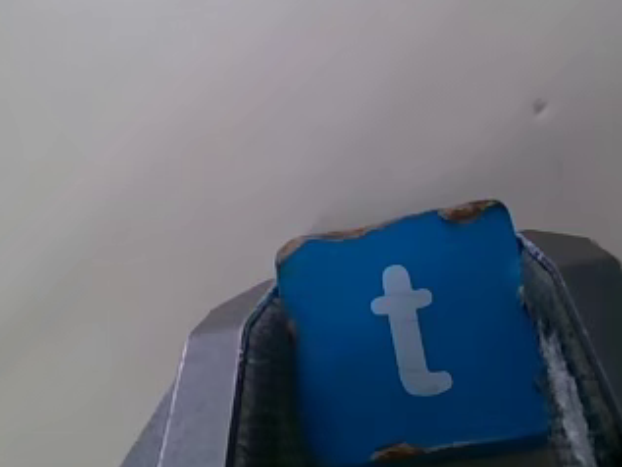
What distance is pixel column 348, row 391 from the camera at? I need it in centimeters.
9.5 cm
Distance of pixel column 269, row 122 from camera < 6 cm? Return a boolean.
false
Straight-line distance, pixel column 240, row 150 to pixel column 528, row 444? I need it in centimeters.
6.0 cm
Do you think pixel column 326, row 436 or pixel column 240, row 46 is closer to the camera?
pixel column 326, row 436
